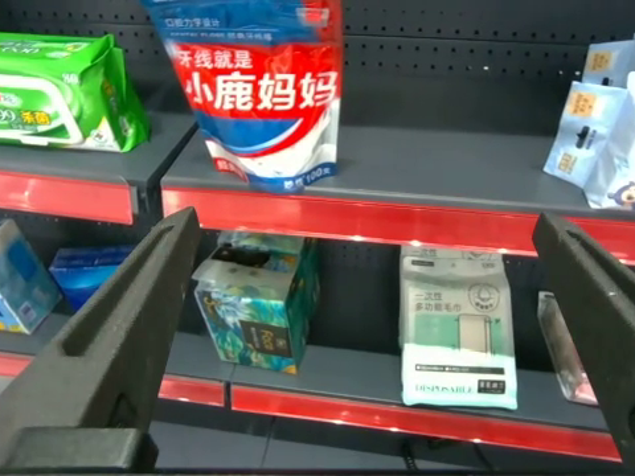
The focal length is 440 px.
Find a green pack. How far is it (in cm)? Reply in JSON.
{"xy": [33, 90], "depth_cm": 42.4}
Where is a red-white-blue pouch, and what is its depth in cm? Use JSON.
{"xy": [253, 48], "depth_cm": 35.3}
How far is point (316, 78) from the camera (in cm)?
36.7
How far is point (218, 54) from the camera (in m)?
0.36
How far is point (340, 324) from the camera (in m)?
0.79
